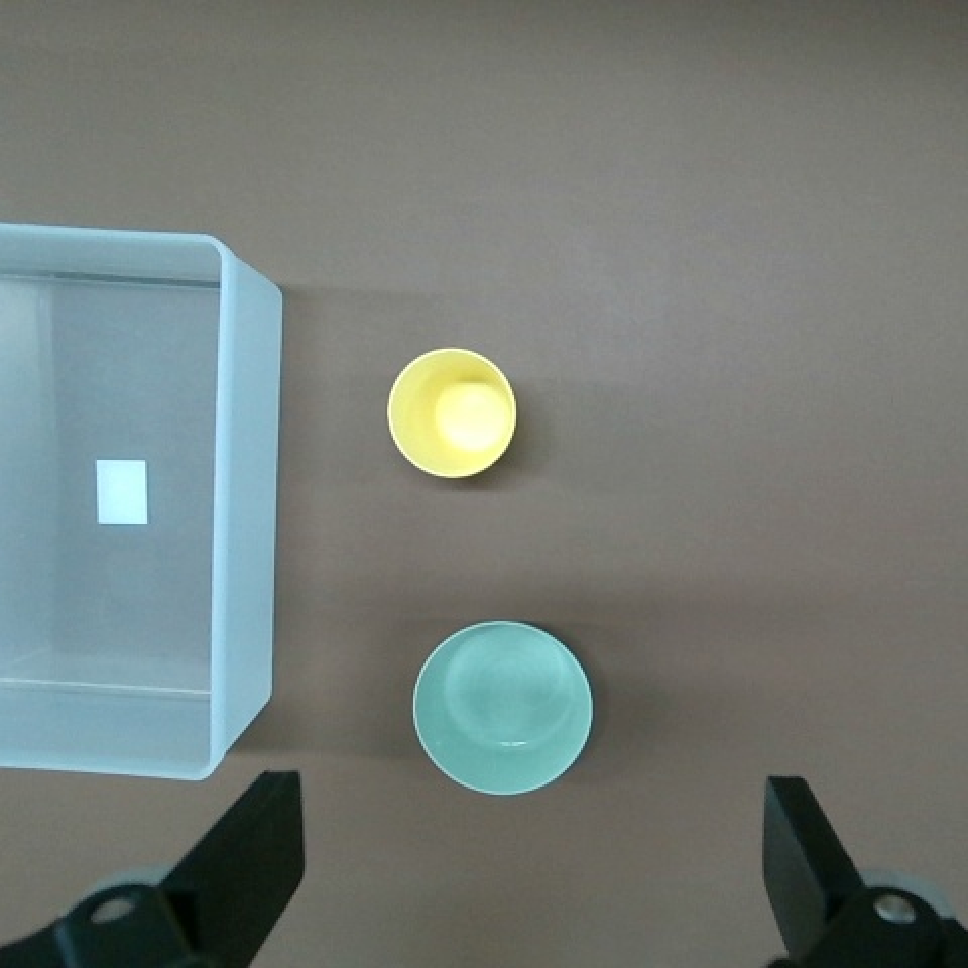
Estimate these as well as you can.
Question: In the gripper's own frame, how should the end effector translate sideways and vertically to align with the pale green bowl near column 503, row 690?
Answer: You'd move 5.2 cm to the left and 11.8 cm down.

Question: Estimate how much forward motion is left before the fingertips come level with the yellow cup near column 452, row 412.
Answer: Looks like 39.2 cm.

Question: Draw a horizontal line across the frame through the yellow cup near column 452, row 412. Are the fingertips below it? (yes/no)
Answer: Yes.

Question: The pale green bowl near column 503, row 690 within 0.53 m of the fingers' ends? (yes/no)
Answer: Yes

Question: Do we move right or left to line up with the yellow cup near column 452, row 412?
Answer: Easy: left.

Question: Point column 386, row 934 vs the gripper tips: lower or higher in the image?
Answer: Point column 386, row 934 is lower in the image.

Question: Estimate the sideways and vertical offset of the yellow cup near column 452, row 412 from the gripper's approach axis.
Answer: In the gripper frame, pointing the fingers straight at the yellow cup near column 452, row 412 calls for a shift of 8.4 cm to the left and 8.4 cm up.

